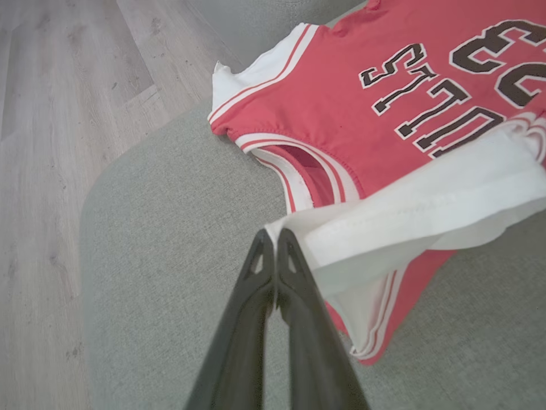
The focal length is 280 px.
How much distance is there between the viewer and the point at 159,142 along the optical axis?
0.329m

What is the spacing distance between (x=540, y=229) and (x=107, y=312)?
34.1 centimetres

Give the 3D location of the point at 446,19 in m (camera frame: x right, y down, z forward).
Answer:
(0.163, -0.175, 0.259)

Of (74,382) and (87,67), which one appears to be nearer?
(74,382)

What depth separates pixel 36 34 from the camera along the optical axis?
1577mm

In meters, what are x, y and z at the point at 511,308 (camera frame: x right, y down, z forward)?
(0.141, 0.061, 0.155)

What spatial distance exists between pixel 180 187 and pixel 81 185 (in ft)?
2.629

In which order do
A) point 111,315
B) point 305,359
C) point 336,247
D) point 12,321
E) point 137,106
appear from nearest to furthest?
point 305,359 < point 336,247 < point 111,315 < point 12,321 < point 137,106

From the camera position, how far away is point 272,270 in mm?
83

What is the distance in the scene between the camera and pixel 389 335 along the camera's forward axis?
0.163 meters

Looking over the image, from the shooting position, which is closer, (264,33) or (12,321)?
(264,33)

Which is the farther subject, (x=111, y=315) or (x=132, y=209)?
(x=132, y=209)

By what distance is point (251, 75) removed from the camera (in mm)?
322

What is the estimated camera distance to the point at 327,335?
0.061 m

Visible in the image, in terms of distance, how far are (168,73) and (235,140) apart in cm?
93.8

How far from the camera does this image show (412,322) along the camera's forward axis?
0.166m

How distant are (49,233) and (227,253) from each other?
0.887 meters

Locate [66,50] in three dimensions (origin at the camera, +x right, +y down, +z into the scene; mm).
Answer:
(-1012, -759, 1348)

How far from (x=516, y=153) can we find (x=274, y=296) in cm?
11.4

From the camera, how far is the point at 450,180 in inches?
4.48

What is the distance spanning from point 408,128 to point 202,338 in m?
0.224

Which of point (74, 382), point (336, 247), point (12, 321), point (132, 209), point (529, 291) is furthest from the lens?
point (12, 321)

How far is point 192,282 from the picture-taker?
224 mm
